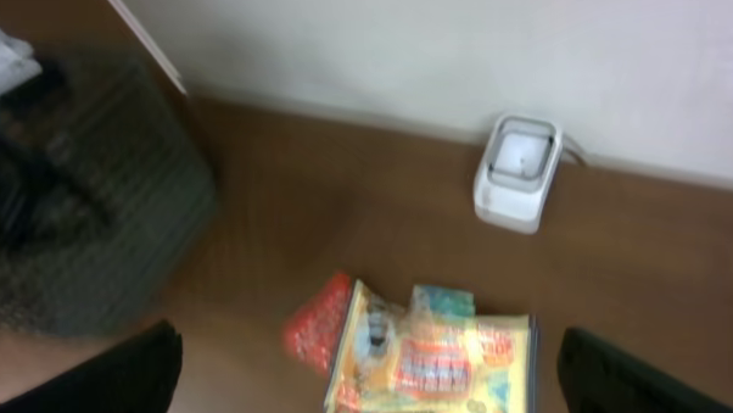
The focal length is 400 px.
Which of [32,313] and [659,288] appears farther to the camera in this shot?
[32,313]

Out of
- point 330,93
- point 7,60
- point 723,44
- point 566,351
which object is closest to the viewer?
point 566,351

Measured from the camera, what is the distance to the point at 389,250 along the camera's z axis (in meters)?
0.58

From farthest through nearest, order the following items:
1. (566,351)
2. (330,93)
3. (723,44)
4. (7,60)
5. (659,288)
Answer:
(330,93), (659,288), (723,44), (7,60), (566,351)

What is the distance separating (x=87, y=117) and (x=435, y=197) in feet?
1.57

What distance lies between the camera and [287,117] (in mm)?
821

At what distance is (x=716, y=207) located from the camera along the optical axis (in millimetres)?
500

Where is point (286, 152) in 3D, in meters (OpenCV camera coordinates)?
(-0.153, -0.103, 0.759)

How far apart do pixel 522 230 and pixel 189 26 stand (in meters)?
0.79

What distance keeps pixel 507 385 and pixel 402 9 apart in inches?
19.24

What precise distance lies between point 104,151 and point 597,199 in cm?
67.0

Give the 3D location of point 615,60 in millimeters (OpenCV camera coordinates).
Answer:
(294, -173, 458)

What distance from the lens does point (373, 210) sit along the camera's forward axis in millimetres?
632

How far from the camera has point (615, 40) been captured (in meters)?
0.44

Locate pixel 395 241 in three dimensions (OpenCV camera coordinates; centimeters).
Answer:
(4.3, 5.2, 58.8)

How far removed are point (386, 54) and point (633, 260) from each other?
45.6cm

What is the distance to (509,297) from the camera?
500mm

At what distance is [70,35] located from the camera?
32.60 inches

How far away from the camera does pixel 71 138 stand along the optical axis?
18.61 inches

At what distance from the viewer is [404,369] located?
1.391 ft

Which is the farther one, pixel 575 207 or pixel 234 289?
pixel 234 289

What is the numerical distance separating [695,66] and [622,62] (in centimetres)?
6.9

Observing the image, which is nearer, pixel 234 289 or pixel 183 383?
pixel 183 383
